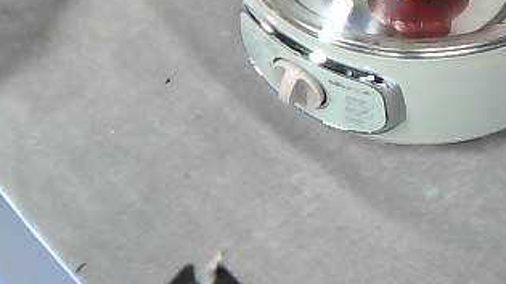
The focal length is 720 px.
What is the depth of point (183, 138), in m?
0.544
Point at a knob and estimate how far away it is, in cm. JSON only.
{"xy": [299, 89], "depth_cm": 43.9}
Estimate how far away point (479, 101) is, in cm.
41.9
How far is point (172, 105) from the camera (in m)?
0.558
